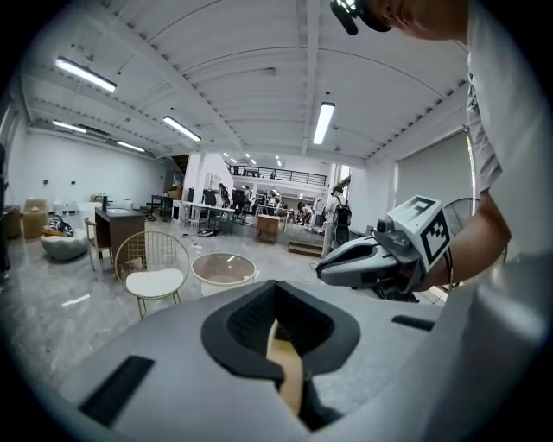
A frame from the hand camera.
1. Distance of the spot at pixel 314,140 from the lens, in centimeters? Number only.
244.7
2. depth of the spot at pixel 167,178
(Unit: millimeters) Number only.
4838
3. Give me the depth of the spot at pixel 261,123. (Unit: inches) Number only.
103.2
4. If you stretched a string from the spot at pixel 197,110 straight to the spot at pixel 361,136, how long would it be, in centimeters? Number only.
366.7
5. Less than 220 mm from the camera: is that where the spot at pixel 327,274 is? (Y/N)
Y.
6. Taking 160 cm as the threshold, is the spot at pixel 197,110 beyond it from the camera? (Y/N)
Y.
